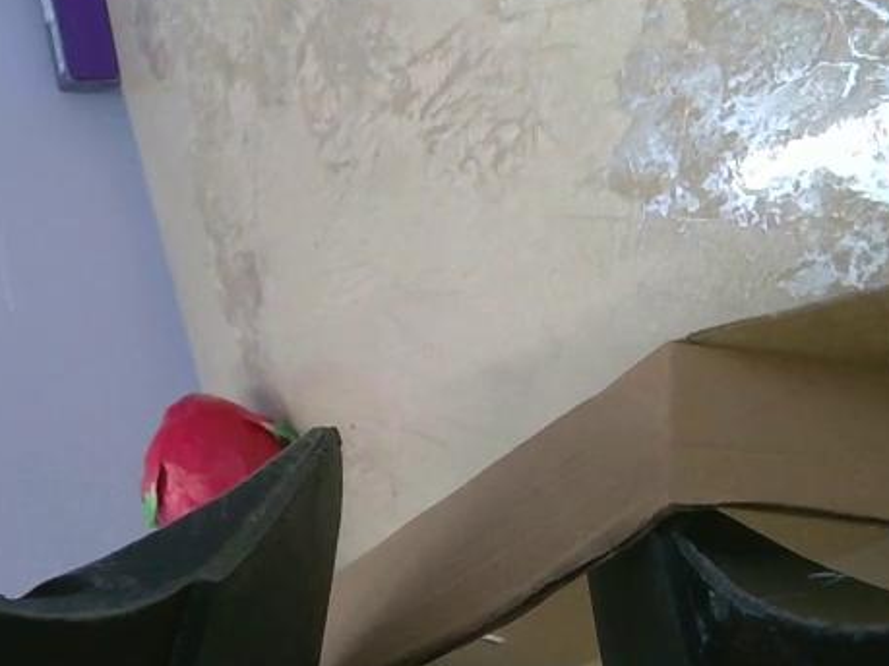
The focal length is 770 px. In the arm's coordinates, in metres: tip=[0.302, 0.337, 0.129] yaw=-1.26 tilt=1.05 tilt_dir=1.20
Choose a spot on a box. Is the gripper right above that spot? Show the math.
Box: at (884, 430)
Going straight down, the gripper lands at: (788, 348)
Error right in the picture ~ 0.054 m
Error up in the picture ~ 0.009 m (as if seen from straight overhead; perspective puts the point's pixel below the landing spot)
Picture right, in the arm's axes = (cos(yaw), sin(yaw)) = (cos(-1.26), sin(-1.26)) = (0.306, -0.952)
Picture up, in the arm's axes = (-sin(yaw), cos(yaw)) = (0.952, 0.306)
Move = error right * picture right + error up * picture up = 0.054 * (0.306, -0.952) + 0.009 * (0.952, 0.306) = (0.025, -0.049) m
New position = tip + move = (0.302, 0.337) + (0.025, -0.049) = (0.327, 0.288) m
Length of the move = sqrt(0.025**2 + (-0.049)**2) = 0.055 m
Lined up (within 0.02 m)? 0.055 >= 0.02, so no
